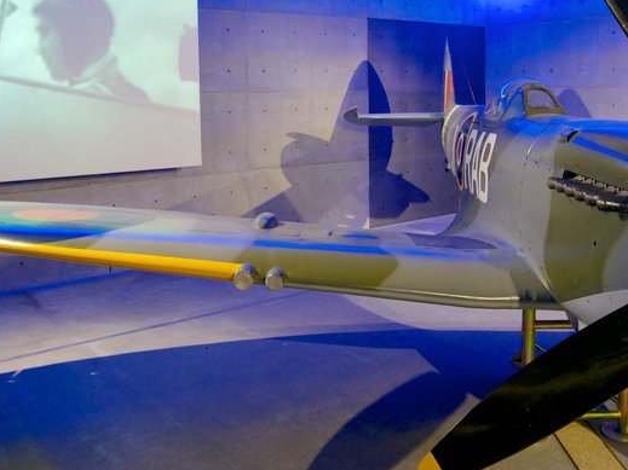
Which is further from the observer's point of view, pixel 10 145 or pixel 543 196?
pixel 10 145

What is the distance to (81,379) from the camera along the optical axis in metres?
5.10

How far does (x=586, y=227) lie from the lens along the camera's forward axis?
3.48 meters

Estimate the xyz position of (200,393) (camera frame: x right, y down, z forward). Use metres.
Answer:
(-0.66, 0.94, 4.83)

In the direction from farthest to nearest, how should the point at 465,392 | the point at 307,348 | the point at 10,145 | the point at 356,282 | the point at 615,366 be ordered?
1. the point at 10,145
2. the point at 307,348
3. the point at 465,392
4. the point at 356,282
5. the point at 615,366

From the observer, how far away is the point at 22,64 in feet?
23.0

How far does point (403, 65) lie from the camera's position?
383 inches

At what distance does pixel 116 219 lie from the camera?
14.1ft

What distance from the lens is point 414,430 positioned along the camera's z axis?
13.7 feet

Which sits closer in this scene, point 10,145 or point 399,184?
point 10,145

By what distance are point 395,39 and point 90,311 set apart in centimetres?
509

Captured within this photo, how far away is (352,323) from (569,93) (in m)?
4.97

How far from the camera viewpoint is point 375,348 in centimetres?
551

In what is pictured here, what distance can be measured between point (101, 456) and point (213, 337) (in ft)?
6.12

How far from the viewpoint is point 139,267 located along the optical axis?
3699 mm

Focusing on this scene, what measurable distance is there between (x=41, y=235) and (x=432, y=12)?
24.0 feet

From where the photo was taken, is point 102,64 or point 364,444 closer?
point 364,444

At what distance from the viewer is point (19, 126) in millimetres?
7089

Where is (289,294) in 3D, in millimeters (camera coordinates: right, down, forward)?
(-198, 518, 6978)

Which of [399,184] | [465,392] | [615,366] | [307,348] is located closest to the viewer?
[615,366]

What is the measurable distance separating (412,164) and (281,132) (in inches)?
80.9

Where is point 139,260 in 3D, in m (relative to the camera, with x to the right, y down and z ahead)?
(-0.79, 0.11, 3.75)

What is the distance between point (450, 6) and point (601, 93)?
2.47 m
